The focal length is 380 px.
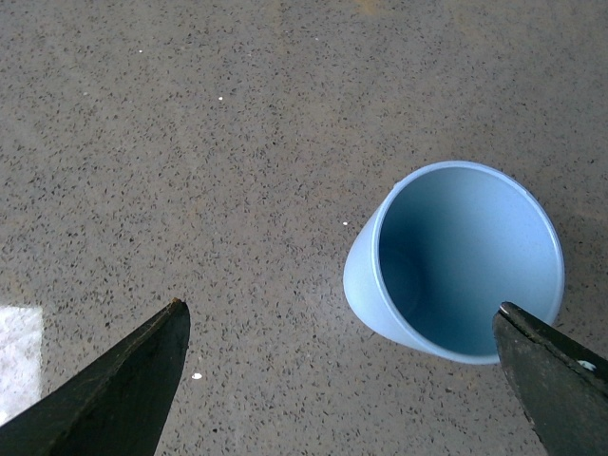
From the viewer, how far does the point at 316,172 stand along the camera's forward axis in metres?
0.26

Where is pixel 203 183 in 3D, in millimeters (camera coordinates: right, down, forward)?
(-65, -32, 249)

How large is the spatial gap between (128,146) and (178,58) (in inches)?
3.09

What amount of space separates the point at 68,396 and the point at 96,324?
17.1cm

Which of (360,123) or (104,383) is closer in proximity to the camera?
(104,383)

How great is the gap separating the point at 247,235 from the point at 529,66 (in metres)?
0.28

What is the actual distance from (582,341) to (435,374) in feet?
0.35

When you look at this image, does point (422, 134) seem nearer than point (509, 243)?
No

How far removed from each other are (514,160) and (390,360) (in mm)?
178

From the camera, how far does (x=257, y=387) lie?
21.8 cm

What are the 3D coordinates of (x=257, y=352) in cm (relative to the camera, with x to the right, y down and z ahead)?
(-2.7, 7.0, 22.3)

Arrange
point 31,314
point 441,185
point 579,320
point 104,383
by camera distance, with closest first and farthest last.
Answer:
point 104,383, point 441,185, point 31,314, point 579,320

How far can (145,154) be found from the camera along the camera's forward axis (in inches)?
9.84

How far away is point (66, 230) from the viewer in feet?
0.75

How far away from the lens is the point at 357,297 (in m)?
0.18

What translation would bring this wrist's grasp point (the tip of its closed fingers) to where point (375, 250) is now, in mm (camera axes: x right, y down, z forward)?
(18, -15, 37)

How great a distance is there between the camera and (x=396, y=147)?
27.5 cm

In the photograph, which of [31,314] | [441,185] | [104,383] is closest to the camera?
[104,383]

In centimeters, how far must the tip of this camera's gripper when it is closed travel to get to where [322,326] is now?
13.5

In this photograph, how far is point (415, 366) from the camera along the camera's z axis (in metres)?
0.23

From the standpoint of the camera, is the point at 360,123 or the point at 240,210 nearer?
the point at 240,210

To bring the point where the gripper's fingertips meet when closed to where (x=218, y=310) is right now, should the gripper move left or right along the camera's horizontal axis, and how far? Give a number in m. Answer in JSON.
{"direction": "left", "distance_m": 0.060}

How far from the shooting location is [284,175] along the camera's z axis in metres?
0.26

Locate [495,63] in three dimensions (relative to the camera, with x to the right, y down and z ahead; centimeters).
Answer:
(15.9, -14.1, 31.1)

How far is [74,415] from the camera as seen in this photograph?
0.06m

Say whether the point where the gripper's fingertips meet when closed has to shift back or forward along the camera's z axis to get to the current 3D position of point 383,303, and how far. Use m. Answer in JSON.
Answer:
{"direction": "forward", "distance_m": 0.036}

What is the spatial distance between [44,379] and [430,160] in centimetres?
27.9
